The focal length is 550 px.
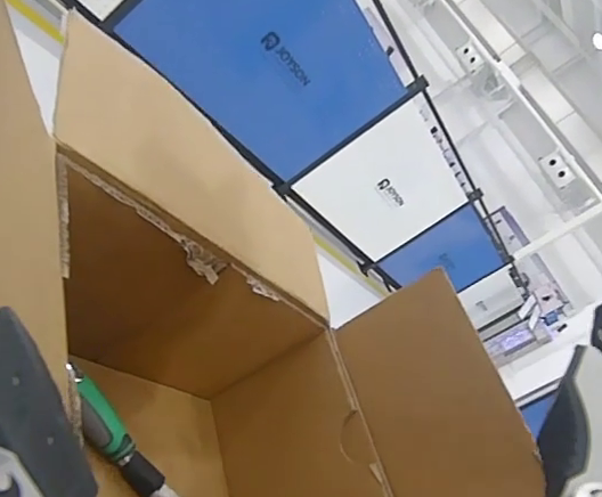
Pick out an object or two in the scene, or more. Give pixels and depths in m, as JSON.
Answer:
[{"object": "wrench", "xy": [137, 471], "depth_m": 0.393}]

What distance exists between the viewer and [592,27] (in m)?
6.747

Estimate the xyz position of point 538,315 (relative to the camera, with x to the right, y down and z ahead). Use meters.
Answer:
(2.560, 0.715, 5.825)

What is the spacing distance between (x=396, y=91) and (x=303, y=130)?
1.860 ft

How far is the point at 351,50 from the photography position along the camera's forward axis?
2.952 metres

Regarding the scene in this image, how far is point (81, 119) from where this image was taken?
0.324 metres

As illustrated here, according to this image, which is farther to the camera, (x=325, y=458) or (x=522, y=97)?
(x=522, y=97)

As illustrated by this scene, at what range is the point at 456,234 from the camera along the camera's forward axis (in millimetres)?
4521

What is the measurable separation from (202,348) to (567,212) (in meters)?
6.848

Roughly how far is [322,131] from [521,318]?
353.2 cm

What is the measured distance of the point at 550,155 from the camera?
6.724 metres

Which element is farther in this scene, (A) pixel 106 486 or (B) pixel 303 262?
(B) pixel 303 262

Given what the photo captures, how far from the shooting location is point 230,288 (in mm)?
422

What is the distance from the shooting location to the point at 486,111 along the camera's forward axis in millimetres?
7017

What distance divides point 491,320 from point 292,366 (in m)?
5.592

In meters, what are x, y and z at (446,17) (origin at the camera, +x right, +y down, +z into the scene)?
(1.764, -2.793, 7.005)

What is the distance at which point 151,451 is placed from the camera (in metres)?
0.433

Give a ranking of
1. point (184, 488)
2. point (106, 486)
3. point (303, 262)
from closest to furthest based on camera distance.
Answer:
1. point (106, 486)
2. point (184, 488)
3. point (303, 262)
